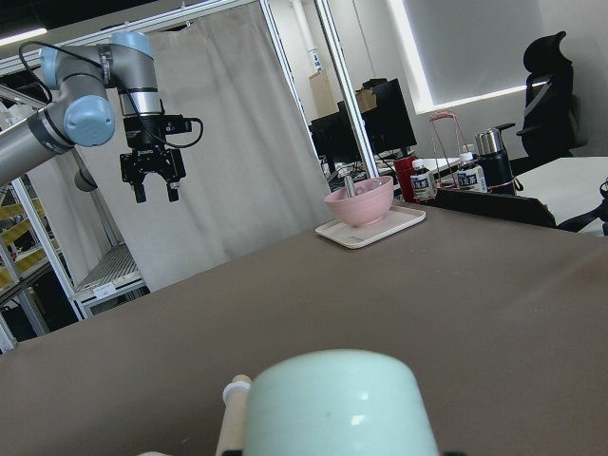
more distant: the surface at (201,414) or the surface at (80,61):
the surface at (80,61)
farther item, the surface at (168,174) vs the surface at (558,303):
the surface at (168,174)
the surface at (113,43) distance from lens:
31.6 inches
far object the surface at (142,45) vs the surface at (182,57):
the surface at (182,57)
